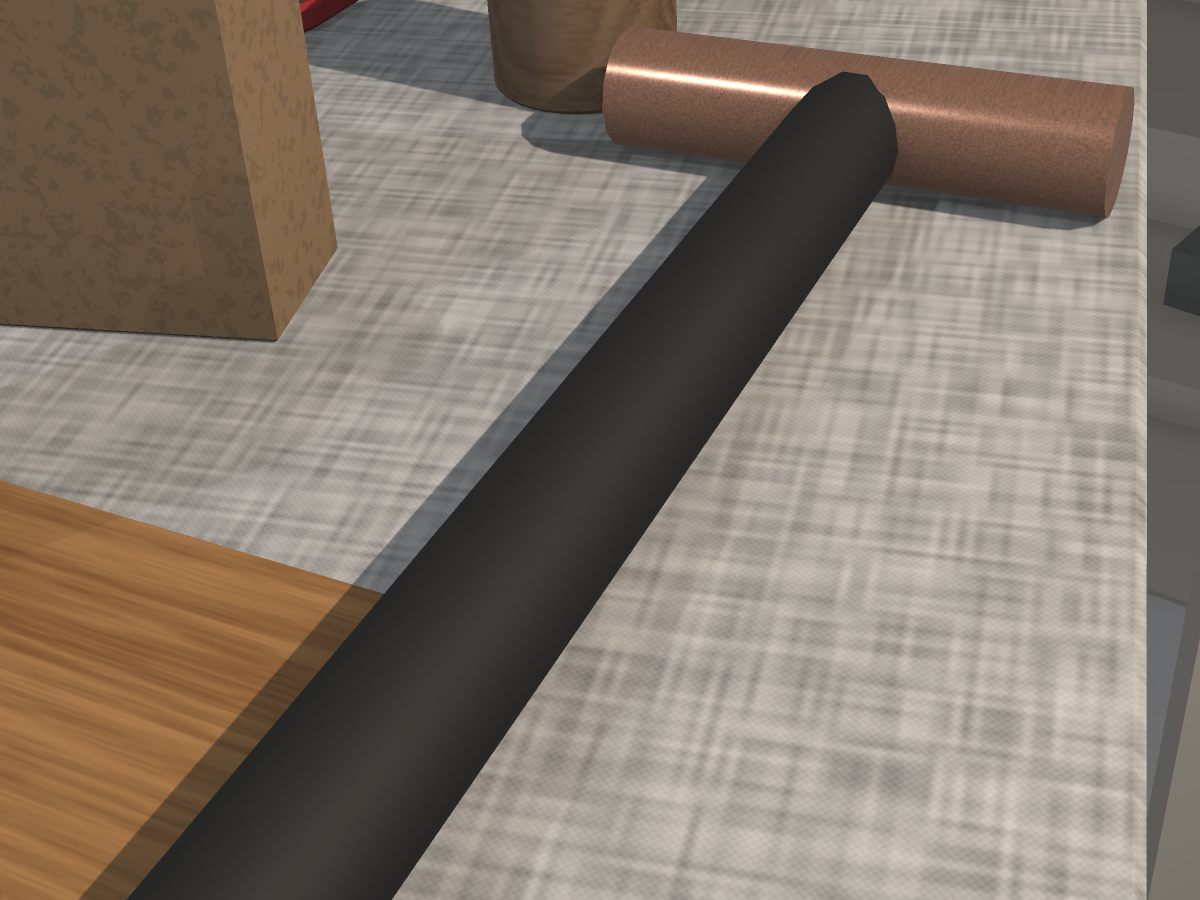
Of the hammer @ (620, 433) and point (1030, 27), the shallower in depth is the hammer @ (620, 433).
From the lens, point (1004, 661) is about 24.9 cm away.
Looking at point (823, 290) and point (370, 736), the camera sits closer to point (370, 736).
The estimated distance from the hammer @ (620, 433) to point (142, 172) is 11.4 cm.
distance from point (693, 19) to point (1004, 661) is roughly 25.7 cm
